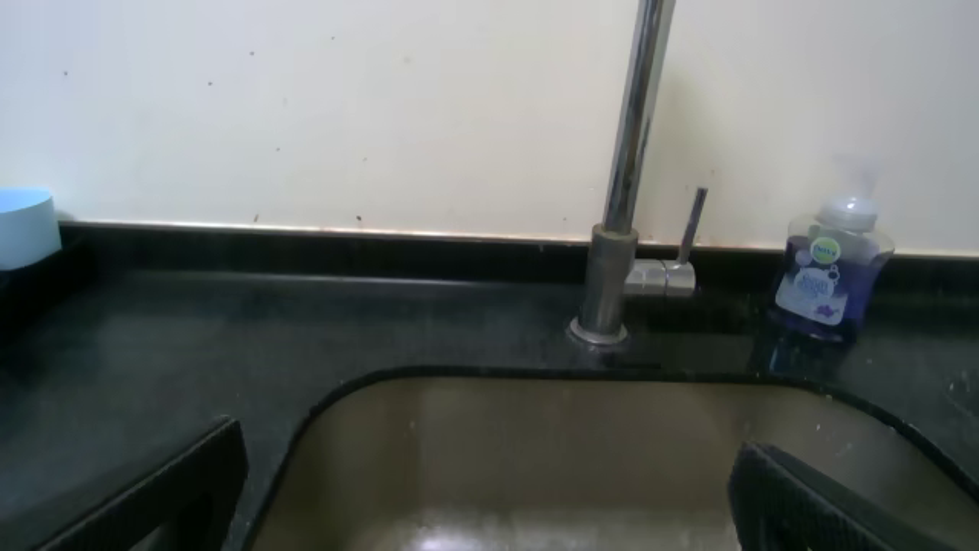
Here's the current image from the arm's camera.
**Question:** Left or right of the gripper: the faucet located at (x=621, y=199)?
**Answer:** right

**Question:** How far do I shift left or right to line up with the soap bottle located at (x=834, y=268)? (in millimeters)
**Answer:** 225 right

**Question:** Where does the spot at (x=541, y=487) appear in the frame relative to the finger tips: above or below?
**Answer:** below

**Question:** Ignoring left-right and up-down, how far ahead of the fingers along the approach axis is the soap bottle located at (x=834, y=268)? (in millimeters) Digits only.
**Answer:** 240

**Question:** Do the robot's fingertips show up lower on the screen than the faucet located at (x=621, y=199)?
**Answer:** yes

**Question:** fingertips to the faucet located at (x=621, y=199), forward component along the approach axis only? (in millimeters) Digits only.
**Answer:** 234

